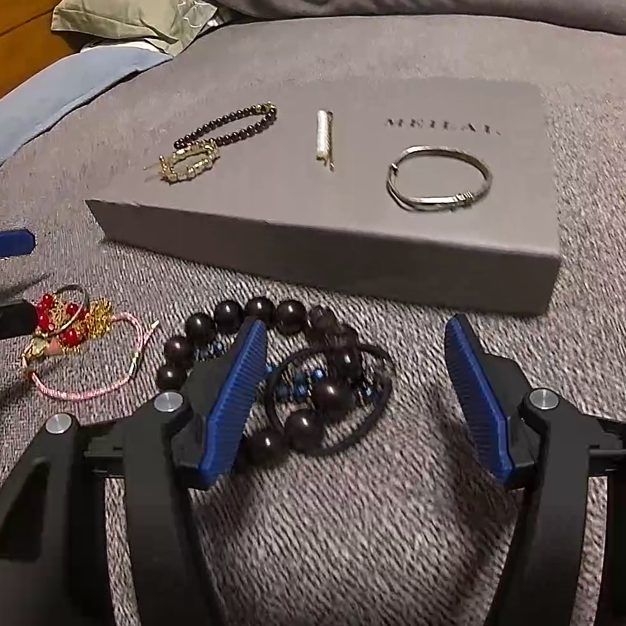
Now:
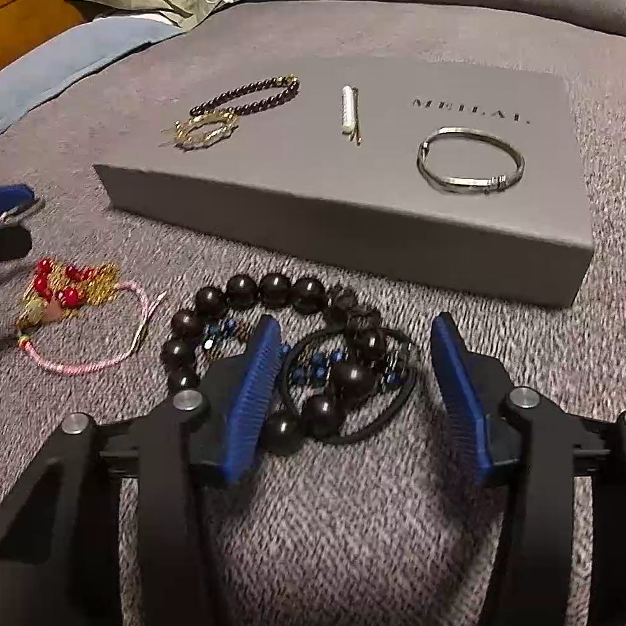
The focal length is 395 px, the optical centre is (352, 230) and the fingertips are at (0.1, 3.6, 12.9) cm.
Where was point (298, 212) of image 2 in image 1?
[276, 239]
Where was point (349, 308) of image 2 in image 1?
[327, 328]
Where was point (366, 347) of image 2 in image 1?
[342, 364]
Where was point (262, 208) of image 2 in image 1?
[243, 237]
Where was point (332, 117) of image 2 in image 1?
[307, 143]
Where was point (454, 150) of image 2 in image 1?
[422, 168]
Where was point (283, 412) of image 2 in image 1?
[269, 427]
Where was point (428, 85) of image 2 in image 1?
[400, 104]
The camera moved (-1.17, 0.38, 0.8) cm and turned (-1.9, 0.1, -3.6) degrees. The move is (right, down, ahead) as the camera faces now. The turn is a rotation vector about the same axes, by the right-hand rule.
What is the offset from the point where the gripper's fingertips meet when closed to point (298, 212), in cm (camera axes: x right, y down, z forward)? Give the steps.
In image 1: (276, 239)
Lens distortion: small
With the camera's turn undone = (276, 239) rotated by (1.9, -0.1, 3.6) degrees = (275, 221)
Shift in x = 275 − 298 = -23 px
Pixels from centre = 275 − 352 = -77 px
Depth = (focal length × move right − pixels from centre × move ahead) / shift = (395 × (-1.17) − (-77) × 0.8) / (-23) = (-462.15 − (-61.6)) / (-23) = -400.55 / (-23) = 17.4 cm
Right of the camera = (x − centre x) × depth / focal length = (298 − 352) × 17.4 / 395 = -2.4 cm
Down from the camera = (y − centre y) × depth / focal length = (212 − 230) × 17.4 / 395 = -0.8 cm
Offset = (right, down, depth) − fingertips = (-2.4, -0.8, 17.4) − (0.1, 3.6, 12.9) = (-2.5, -4.4, 4.5) cm
Between the fingers? no
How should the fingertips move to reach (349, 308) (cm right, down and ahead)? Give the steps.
In image 1: (327, 328)
Lens distortion: small
With the camera's turn undone = (327, 328) rotated by (1.9, -0.1, 3.6) degrees = (321, 312)
Shift in x = 321 − 349 = -28 px
Pixels from centre = 321 − 352 = -31 px
Depth = (focal length × move right − pixels from centre × move ahead) / shift = (395 × (-1.17) − (-31) × 0.8) / (-28) = (-462.15 − (-24.8)) / (-28) = -437.35 / (-28) = 15.6 cm
Right of the camera = (x − centre x) × depth / focal length = (349 − 352) × 15.6 / 395 = -0.1 cm
Down from the camera = (y − centre y) × depth / focal length = (308 − 230) × 15.6 / 395 = 3.1 cm
Offset = (right, down, depth) − fingertips = (-0.1, 3.1, 15.6) − (0.1, 3.6, 12.9) = (-0.2, -0.5, 2.7) cm
Between the fingers? no
